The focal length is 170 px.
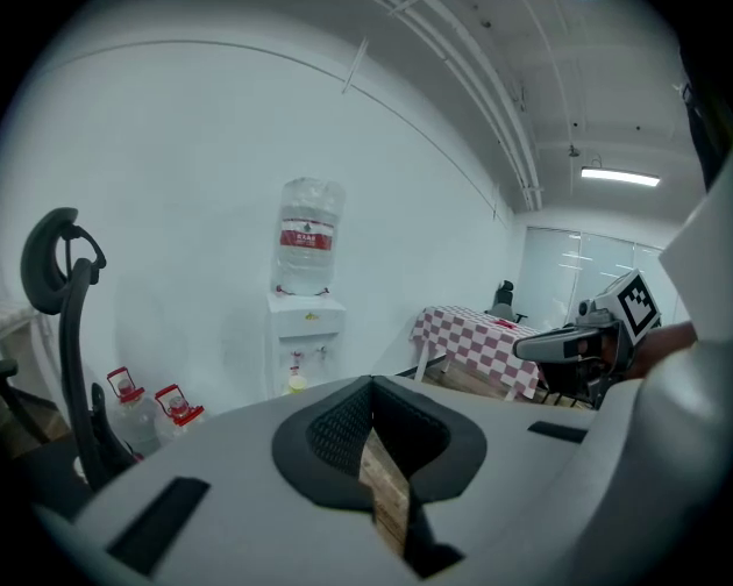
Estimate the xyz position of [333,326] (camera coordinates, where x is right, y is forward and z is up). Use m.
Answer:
(-0.126, 0.656, -0.126)

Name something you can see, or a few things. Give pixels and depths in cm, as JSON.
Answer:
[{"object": "dispenser", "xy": [306, 334], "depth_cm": 59.6}]

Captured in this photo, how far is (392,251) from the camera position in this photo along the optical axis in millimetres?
1107

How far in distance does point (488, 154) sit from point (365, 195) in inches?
88.28

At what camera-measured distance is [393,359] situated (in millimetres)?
1386

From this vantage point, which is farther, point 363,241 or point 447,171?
point 447,171

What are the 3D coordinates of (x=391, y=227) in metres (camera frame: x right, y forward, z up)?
(0.156, 1.055, 0.413)

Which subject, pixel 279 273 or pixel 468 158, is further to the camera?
pixel 468 158

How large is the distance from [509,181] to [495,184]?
958 millimetres

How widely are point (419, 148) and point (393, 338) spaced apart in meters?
1.444

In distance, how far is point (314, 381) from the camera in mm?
691

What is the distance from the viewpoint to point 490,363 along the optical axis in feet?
3.028

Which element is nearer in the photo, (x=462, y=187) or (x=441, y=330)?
(x=441, y=330)

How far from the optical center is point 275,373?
0.565 metres

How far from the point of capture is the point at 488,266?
220.1 cm

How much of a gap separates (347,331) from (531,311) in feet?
12.169

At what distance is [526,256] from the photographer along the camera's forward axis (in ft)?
9.102

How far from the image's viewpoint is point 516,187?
2.510 meters
